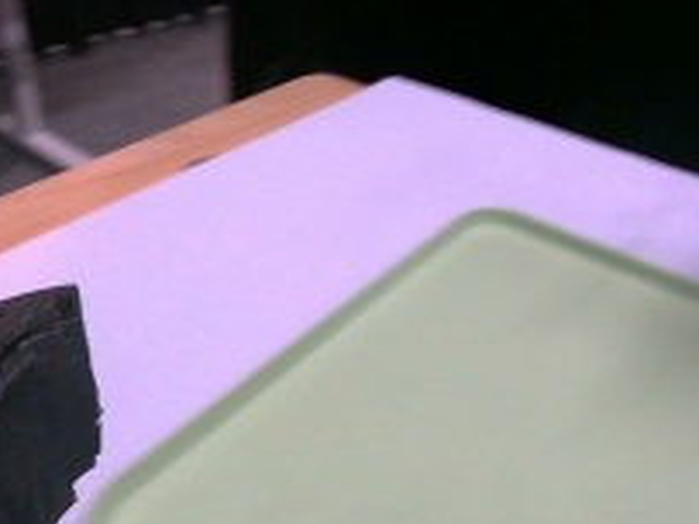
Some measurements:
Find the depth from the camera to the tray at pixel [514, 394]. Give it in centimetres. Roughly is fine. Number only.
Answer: 41
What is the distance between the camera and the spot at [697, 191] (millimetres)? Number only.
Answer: 630
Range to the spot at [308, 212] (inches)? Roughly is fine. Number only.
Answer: 22
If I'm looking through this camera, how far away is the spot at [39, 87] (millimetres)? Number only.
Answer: 2215
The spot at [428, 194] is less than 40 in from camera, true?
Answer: yes
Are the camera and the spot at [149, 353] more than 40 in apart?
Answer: no
